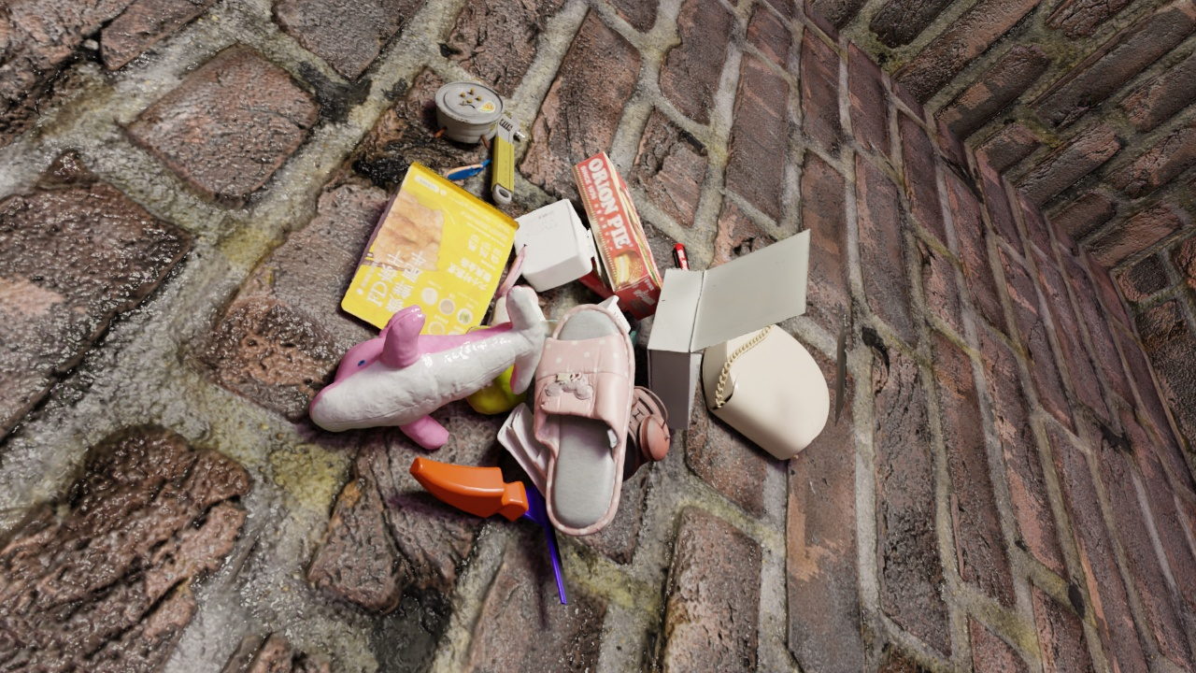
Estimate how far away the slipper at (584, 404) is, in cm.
96.7
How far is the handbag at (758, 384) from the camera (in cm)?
135.4
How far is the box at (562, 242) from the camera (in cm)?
124.1
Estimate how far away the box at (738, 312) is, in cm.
112.9
